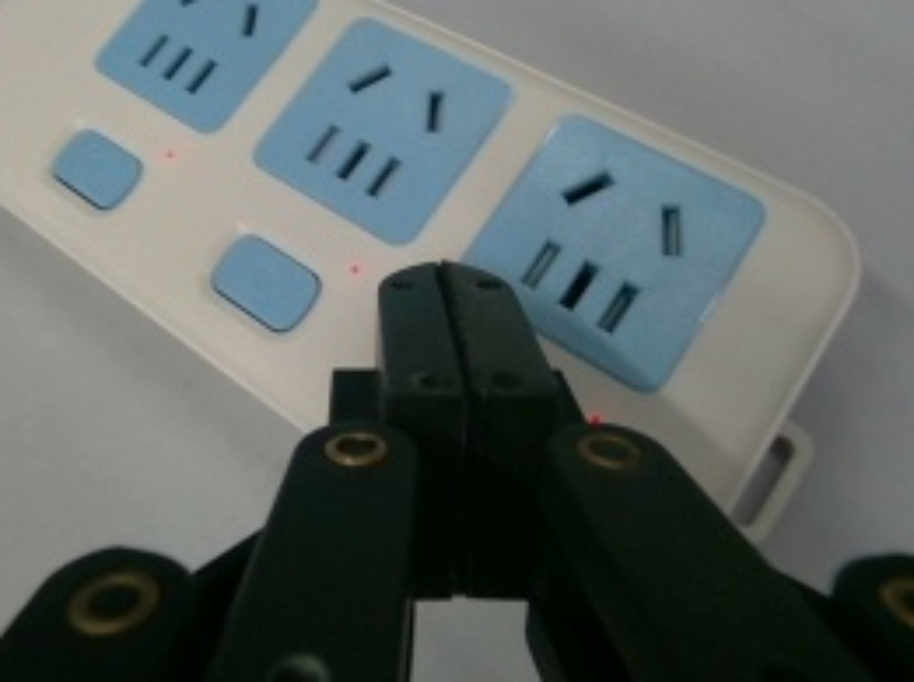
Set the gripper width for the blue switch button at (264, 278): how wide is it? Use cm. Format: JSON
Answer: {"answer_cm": 1.1}
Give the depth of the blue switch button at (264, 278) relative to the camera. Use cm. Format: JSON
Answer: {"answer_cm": 12.3}
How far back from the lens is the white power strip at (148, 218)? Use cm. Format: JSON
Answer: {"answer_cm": 13.2}
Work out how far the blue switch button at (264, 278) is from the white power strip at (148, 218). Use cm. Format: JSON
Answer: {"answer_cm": 2.5}
